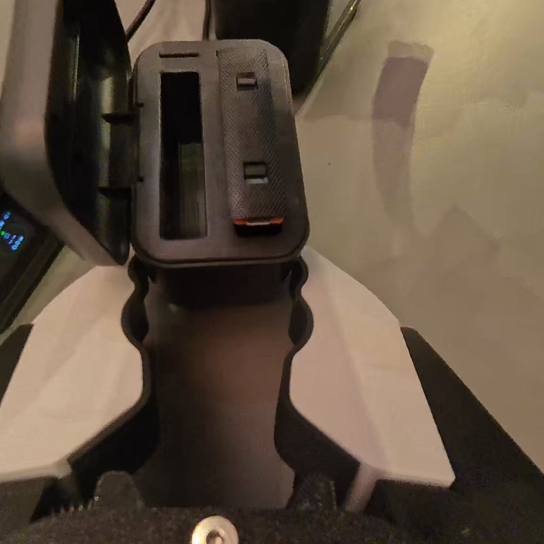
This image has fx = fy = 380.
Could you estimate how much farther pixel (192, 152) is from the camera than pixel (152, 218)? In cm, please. 2.6 centimetres
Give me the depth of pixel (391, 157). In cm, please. 16.9 centimetres
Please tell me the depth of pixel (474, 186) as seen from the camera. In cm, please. 16.7 centimetres
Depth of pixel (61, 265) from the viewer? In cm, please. 14.6 centimetres
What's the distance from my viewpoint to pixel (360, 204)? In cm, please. 16.2 centimetres
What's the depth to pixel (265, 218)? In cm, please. 9.8 centimetres
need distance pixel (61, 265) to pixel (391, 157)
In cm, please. 14.4 centimetres
